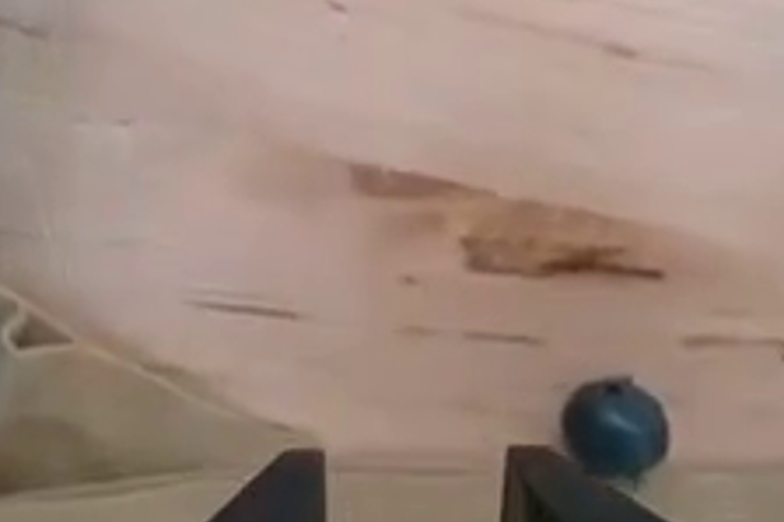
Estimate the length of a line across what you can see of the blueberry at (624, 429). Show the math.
Physical size ≈ 1.6 cm
Edges: (561, 429), (670, 429)
Size in the image = 670 - 561 = 109 px
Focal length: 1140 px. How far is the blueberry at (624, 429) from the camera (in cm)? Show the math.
Depth = focal length · physical size / size in the image = 1140 · 1.6 / 109 = 16.7 cm
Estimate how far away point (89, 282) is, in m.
0.19
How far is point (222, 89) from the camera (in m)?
0.18
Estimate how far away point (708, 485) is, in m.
0.17
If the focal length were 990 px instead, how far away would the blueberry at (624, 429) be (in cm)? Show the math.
Depth = focal length · physical size / size in the image = 990 · 1.6 / 109 = 14.5 cm
